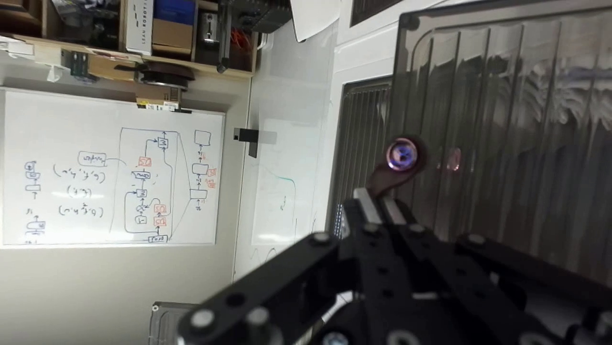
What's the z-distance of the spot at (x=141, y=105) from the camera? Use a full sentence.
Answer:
The depth at the spot at (x=141, y=105) is 2.26 m.
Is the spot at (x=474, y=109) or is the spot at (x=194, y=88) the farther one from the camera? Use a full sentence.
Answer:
Depth comparison of the spot at (x=474, y=109) and the spot at (x=194, y=88): the farther is the spot at (x=194, y=88).
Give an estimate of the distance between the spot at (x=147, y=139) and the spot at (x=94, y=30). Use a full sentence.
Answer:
The spot at (x=94, y=30) lies at a distance from the spot at (x=147, y=139) of about 0.71 m.
